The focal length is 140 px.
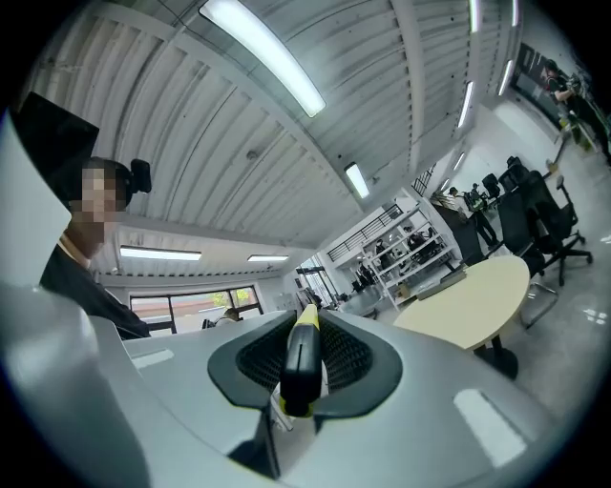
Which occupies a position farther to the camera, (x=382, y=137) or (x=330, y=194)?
(x=330, y=194)

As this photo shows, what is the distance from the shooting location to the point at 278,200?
7.911 ft

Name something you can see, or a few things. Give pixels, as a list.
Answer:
- knife (302, 362)

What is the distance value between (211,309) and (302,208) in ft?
11.903

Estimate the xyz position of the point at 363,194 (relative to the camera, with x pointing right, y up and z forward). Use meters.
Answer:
(1.154, 0.959, 2.740)

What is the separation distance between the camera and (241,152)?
1.396 m

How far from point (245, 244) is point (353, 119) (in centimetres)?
277.5

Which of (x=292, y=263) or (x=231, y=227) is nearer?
(x=231, y=227)

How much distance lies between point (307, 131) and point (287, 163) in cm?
50.5

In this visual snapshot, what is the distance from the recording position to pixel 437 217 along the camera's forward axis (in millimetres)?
2938

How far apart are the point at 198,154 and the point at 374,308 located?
502.7cm

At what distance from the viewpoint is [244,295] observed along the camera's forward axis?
4.297 m

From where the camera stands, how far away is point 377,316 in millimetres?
3386

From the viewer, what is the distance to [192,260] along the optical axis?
2559 mm

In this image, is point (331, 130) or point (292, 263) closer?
point (331, 130)

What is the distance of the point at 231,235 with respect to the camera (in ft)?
7.951

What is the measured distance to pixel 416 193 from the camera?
3347 millimetres

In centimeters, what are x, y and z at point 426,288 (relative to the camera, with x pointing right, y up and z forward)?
(106.4, -41.4, 103.0)
